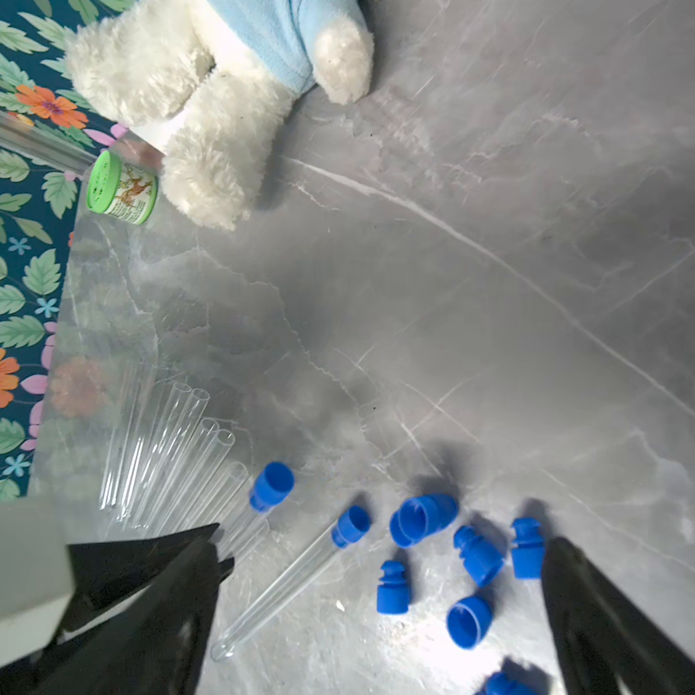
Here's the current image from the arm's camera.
Lining my fingers up with the test tube @ (348, 529) takes a sideways move of 12 millimeters to the left.
Lining my fingers up with the blue stopper @ (484, 560) takes a sideways move of 47 millimeters to the right.
Lining my fingers up with the blue shirt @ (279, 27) takes a sideways move of 62 millimeters to the left.
In the pointing direction, the distance still to close between the jaws and the blue shirt is 252 millimeters.
To face the blue shirt head-on, the arm should shift in its camera frame up.
The gripper's remaining advance to be level with the blue stopper @ (484, 560) is 46 millimeters.
